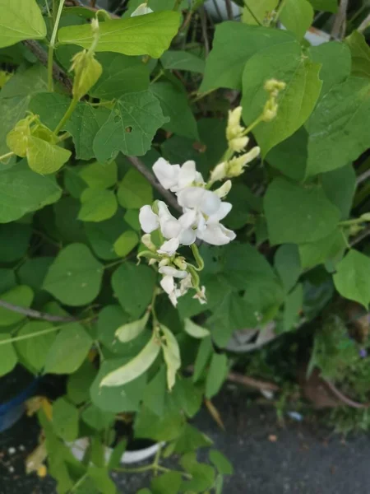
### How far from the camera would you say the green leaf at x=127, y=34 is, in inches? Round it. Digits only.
16

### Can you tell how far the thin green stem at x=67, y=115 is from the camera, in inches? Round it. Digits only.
15

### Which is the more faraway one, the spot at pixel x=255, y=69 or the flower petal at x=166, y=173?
spot at pixel x=255, y=69

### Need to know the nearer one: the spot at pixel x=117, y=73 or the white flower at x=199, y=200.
white flower at x=199, y=200

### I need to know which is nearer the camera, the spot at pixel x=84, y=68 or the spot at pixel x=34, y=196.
spot at pixel x=84, y=68

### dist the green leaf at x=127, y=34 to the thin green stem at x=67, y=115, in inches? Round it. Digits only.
3

